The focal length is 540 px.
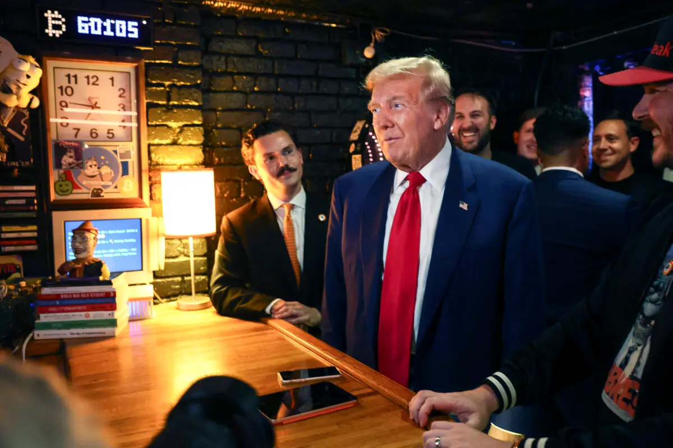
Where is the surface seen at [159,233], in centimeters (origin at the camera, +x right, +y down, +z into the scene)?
(-100, 6, 304)

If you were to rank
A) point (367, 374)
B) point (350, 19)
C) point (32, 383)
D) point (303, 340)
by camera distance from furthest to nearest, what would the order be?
point (350, 19) → point (303, 340) → point (367, 374) → point (32, 383)

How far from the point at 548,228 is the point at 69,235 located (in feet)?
7.85

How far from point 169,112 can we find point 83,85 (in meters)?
0.46

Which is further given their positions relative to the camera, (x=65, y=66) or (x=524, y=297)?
(x=65, y=66)

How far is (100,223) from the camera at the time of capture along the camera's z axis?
2854 millimetres

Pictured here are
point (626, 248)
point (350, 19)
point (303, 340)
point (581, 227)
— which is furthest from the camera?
point (350, 19)

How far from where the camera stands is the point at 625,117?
3.64 meters

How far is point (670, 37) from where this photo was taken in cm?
118

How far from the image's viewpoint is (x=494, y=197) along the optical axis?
1.76m

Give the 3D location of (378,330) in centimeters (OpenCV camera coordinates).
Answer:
(14, 36, 181)

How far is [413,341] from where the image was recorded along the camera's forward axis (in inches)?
68.3

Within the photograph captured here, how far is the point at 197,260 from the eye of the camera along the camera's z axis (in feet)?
10.8

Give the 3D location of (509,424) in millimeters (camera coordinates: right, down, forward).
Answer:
(915, 1060, 2857)

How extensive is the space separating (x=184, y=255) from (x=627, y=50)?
351 cm

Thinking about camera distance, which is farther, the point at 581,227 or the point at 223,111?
the point at 223,111

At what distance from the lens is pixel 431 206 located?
182cm

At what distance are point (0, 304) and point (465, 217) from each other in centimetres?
189

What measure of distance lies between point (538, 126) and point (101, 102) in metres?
2.31

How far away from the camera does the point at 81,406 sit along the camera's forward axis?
356 mm

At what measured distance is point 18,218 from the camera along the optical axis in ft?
9.21

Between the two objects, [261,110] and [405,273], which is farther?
[261,110]

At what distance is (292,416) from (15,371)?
1034 millimetres
